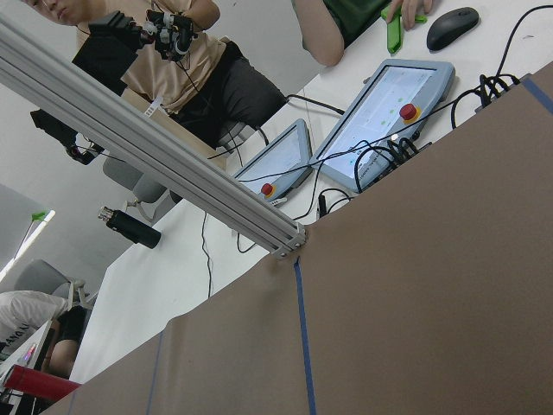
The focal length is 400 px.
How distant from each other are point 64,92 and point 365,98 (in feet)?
2.05

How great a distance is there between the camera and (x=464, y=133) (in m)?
0.53

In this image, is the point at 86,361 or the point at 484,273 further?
the point at 86,361

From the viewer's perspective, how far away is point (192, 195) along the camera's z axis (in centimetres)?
57.4

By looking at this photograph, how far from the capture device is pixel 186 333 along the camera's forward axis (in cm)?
78.8

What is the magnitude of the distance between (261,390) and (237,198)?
10.78 inches

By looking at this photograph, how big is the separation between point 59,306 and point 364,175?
2354 millimetres

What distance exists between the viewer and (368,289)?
0.52 meters

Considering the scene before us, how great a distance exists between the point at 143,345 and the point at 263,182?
1.576 ft

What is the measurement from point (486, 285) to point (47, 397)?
1282 mm

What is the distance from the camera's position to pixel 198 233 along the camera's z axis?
1258 millimetres

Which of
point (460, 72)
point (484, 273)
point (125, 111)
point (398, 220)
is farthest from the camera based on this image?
point (460, 72)

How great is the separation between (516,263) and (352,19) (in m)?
0.96

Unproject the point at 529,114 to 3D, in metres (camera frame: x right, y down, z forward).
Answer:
(0.299, -0.109, 0.473)

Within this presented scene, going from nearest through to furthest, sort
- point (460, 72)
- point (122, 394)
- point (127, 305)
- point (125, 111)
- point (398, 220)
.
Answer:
point (125, 111) → point (398, 220) → point (460, 72) → point (122, 394) → point (127, 305)

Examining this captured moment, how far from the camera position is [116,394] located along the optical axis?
87.1cm

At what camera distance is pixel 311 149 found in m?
1.00

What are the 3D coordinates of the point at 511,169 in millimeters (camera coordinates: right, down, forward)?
(266, -41, 453)

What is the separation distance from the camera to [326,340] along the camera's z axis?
52.4cm

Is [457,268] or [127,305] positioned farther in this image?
[127,305]

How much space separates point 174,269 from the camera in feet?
4.10

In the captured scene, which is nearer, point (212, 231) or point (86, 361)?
point (212, 231)

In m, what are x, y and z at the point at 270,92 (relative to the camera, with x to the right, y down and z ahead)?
(-0.024, -0.406, 1.423)
